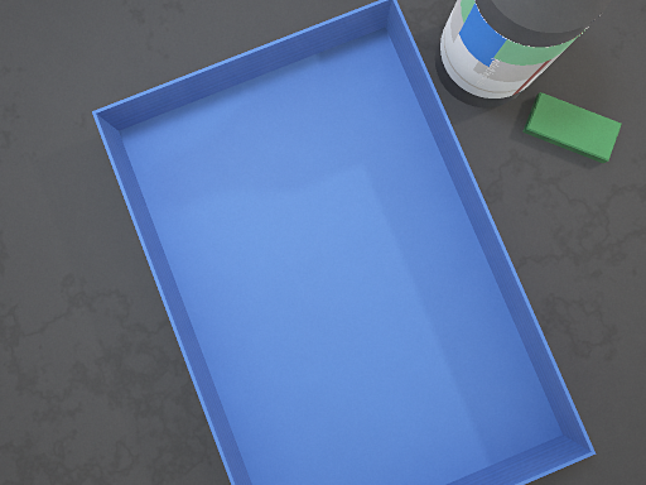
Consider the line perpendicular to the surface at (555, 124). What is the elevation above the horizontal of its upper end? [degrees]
90
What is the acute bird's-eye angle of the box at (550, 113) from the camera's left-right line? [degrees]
22
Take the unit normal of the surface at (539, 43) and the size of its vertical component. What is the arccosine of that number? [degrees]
90
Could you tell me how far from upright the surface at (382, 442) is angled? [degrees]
90
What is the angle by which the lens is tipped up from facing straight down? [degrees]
5
